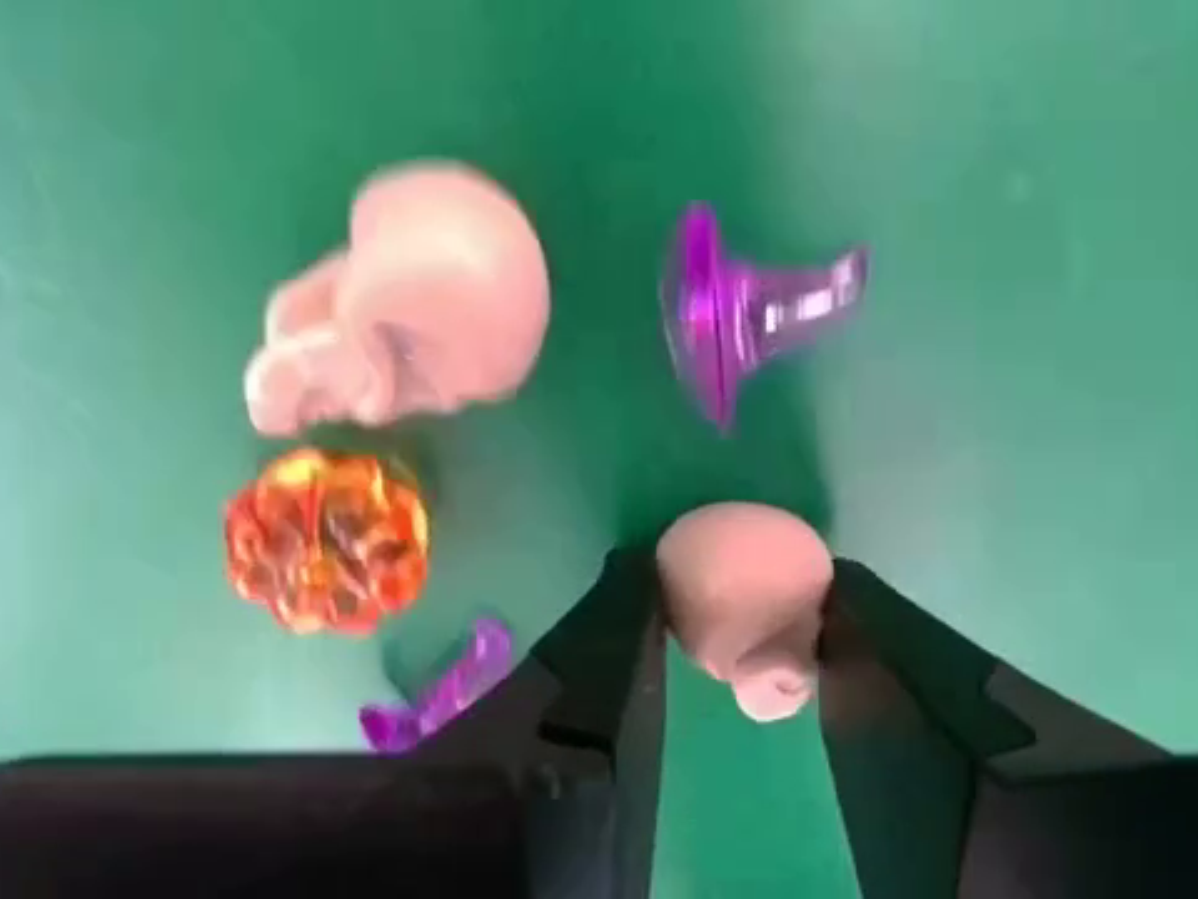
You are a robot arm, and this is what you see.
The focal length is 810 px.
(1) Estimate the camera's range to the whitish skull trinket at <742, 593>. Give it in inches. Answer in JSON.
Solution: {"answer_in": 3.4}
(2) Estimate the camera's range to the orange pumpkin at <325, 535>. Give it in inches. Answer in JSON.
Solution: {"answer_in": 3.3}
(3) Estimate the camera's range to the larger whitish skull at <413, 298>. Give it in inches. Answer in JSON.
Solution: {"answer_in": 2.9}
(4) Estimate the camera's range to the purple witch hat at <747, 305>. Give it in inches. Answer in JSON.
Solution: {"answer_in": 3.2}
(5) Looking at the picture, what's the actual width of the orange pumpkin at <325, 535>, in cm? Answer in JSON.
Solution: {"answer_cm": 2.1}
